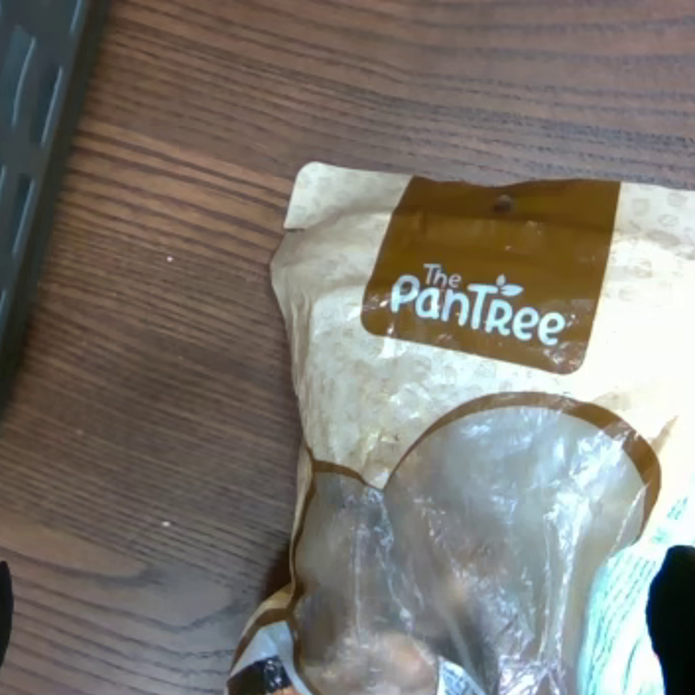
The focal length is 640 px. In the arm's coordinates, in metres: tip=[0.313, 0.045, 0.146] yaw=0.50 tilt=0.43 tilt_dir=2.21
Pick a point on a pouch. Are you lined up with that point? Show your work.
Pouch: at (520, 394)
Where the gripper would land: (328, 450)
Error right in the image: about 0.059 m
Error up in the image: about 0.019 m
Image right, in the arm's axes = (cos(yaw), sin(yaw)) = (cos(0.50), sin(0.50)) = (0.878, 0.479)
Image up, in the arm's axes = (-sin(yaw), cos(yaw)) = (-0.479, 0.878)
Move = error right * image right + error up * image up = 0.059 * (0.878, 0.479) + 0.019 * (-0.479, 0.878) = (0.043, 0.045) m
Target = tip + move = (0.313, 0.045) + (0.043, 0.045) = (0.356, 0.090) m
Length of the move = sqrt(0.043^2 + 0.045^2) = 0.062 m
Lined up (within 0.02 m)? 0.062 >= 0.02, so no
